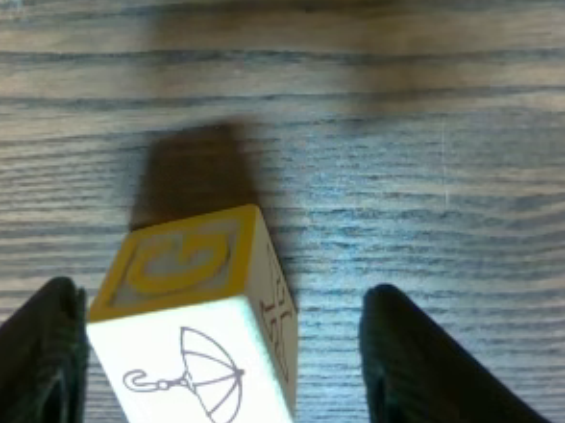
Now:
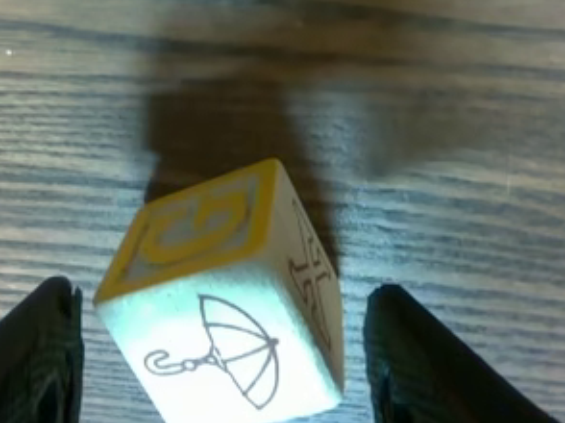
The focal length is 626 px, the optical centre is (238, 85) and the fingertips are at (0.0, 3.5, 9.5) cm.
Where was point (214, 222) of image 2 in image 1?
[197, 259]
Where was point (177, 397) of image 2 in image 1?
[149, 412]
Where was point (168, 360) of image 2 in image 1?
[144, 379]
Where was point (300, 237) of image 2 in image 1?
[270, 279]
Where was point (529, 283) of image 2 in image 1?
[481, 280]
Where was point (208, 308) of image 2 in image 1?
[187, 338]
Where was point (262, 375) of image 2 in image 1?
[226, 400]
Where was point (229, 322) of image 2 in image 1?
[204, 351]
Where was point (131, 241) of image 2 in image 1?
[119, 268]
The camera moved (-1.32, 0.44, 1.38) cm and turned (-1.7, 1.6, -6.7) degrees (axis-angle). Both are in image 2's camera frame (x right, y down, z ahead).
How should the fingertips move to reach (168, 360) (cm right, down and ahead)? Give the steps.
In image 1: (144, 379)
Lens distortion: small
Without the rotation = (144, 379) rotated by (1.7, -1.6, 6.7) degrees = (95, 344)
Disparity in x = 95 - 168 = -73 px
Pixels from centre = 95 - 238 = -143 px
Depth = (focal length * move right - pixels from centre * move ahead) / disparity = (626 * (-1.32) - (-143) * 1.38) / (-73) = (-826.32 - (-197.34)) / (-73) = -628.98 / (-73) = 8.6 cm
Right of the camera = (x - centre x) * depth / focal length = (168 - 238) * 8.6 / 626 = -1.0 cm
Down from the camera = (y - centre y) * depth / focal length = (360 - 85) * 8.6 / 626 = 3.8 cm
From the fingertips = (right, down, depth) - fingertips = (-1.0, 3.8, 8.6) - (0.0, 3.5, 9.5) = (-1.0, 0.3, -0.9) cm
Between the fingers? yes
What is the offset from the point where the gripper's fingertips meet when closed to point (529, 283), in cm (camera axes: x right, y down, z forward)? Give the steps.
In image 1: (481, 280)
Lens distortion: small
Without the rotation = (481, 280) rotated by (1.7, -1.6, 6.7) degrees = (436, 283)
Disparity in x = 436 - 529 = -93 px
Pixels from centre = 436 - 238 = 198 px
Depth = (focal length * move right - pixels from centre * move ahead) / disparity = (626 * (-1.32) - 198 * 1.38) / (-93) = (-826.32 - 273.24) / (-93) = -1099.56 / (-93) = 11.8 cm
Right of the camera = (x - centre x) * depth / focal length = (529 - 238) * 11.8 / 626 = 5.5 cm
Down from the camera = (y - centre y) * depth / focal length = (283 - 85) * 11.8 / 626 = 3.7 cm
From the fingertips = (right, down, depth) - fingertips = (5.5, 3.7, 11.8) - (0.0, 3.5, 9.5) = (5.5, 0.2, 2.3) cm
Between the fingers? no
